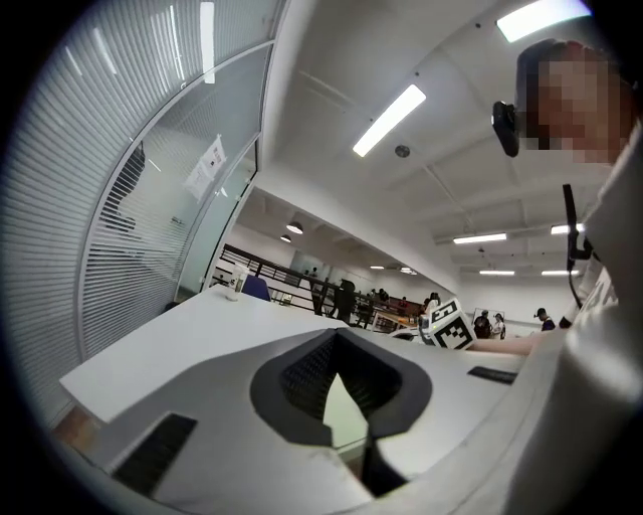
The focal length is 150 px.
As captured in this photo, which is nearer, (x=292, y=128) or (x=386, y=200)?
(x=292, y=128)

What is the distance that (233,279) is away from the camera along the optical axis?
0.732 metres

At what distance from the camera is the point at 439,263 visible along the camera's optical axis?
4522 mm

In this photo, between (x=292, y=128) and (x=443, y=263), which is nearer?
(x=292, y=128)

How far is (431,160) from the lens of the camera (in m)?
2.338

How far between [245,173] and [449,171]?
3.753 meters

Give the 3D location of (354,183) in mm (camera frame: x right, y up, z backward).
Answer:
(651, 1697, -3352)

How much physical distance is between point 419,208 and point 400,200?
57.8cm

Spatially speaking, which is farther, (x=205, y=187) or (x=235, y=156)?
(x=235, y=156)

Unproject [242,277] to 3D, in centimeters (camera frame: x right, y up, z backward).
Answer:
(-44.5, -11.6, -74.1)

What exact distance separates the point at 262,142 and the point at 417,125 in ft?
8.087

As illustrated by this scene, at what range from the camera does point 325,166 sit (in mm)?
3074

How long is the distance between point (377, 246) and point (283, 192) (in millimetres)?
2351

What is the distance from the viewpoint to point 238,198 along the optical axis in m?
2.185

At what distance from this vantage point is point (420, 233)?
417.5 cm

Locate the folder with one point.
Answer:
(346, 407)

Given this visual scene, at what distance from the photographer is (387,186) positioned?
3427mm

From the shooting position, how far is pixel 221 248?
2188 millimetres
